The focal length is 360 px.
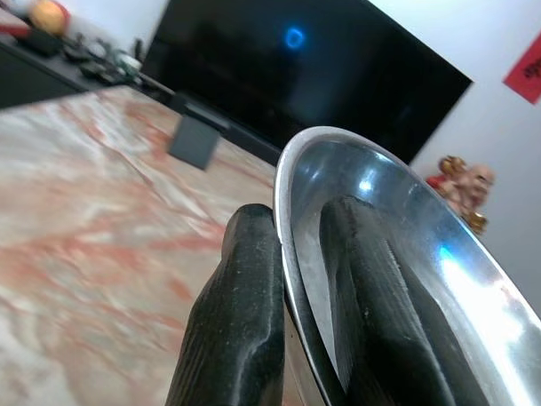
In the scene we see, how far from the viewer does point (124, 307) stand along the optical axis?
0.254 meters

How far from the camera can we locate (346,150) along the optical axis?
0.174 meters

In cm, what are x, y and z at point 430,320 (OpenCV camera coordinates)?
(2.7, 1.9, 5.9)

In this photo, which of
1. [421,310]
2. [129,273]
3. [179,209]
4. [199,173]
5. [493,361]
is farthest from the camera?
[199,173]

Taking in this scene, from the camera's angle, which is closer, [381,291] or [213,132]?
[381,291]

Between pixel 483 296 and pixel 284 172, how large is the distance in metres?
0.164

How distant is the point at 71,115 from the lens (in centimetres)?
47.3

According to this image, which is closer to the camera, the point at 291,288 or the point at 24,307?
the point at 291,288

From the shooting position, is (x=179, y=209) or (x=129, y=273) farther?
(x=179, y=209)

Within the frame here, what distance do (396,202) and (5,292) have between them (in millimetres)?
237

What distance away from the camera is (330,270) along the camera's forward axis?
0.278 ft

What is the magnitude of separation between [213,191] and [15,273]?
294 mm

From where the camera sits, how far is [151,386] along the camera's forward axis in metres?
0.215

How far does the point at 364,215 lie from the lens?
0.085 m

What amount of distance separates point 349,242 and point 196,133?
507mm

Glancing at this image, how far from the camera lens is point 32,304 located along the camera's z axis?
220mm

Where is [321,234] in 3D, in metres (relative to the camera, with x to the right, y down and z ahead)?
(0.015, 0.009, 0.104)

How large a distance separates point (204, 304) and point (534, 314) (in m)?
0.210

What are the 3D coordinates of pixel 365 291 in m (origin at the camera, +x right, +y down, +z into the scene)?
(0.017, 0.015, 0.062)

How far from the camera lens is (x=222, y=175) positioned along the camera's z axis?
1.909 feet

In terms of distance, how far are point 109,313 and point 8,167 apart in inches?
6.96

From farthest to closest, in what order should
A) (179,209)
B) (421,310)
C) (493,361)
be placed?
(179,209), (493,361), (421,310)

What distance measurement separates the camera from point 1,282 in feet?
0.728
